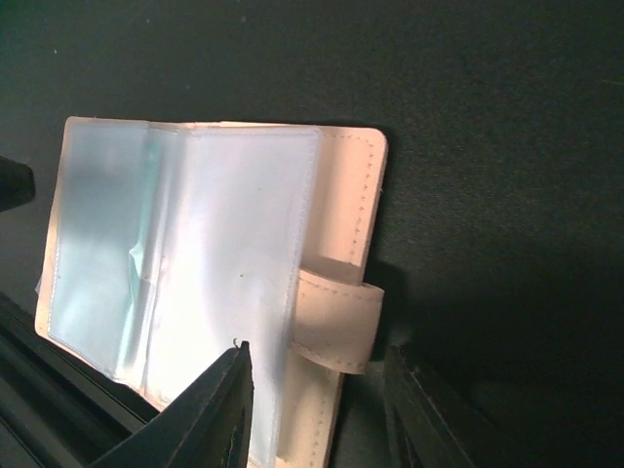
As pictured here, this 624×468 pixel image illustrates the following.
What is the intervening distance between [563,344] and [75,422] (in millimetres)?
199

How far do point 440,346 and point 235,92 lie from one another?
4.11 inches

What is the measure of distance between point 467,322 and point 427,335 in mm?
10

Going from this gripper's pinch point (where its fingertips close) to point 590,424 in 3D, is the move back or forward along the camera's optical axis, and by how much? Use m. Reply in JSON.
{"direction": "back", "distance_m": 0.019}

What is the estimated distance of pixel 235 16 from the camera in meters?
0.136

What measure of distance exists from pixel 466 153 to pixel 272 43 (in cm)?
7.5

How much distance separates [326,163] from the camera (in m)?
0.104

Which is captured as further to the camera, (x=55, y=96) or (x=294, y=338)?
(x=55, y=96)

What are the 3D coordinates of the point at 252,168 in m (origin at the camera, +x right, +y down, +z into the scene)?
(-0.017, -0.020, 0.115)

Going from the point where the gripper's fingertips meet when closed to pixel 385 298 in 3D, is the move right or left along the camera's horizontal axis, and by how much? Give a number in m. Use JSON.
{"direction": "right", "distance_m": 0.018}

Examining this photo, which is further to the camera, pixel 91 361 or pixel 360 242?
pixel 91 361

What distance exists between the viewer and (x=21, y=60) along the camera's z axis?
222 mm

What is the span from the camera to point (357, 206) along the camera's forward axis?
0.101m

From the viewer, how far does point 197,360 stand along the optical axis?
0.122m

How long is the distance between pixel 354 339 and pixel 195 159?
0.259 feet

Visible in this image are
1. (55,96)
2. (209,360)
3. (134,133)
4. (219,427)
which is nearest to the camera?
(219,427)

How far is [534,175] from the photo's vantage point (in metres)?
0.085

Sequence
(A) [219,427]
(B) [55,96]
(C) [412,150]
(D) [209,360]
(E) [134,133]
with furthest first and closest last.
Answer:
(B) [55,96], (E) [134,133], (D) [209,360], (C) [412,150], (A) [219,427]

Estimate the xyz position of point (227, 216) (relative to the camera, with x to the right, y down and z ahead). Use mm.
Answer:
(-25, -6, 118)

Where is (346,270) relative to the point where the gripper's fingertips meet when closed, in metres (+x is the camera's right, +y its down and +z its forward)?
(0.007, -0.024, 0.005)

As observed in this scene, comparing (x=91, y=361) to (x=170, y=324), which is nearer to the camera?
(x=170, y=324)

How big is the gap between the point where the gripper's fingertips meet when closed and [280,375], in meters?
0.016

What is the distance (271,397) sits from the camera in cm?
10.6

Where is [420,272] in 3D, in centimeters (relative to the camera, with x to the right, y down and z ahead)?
(2.9, 0.9, 9.6)

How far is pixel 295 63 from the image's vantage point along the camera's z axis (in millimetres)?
121

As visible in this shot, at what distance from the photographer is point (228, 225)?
0.118m

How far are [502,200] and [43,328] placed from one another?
0.196 m
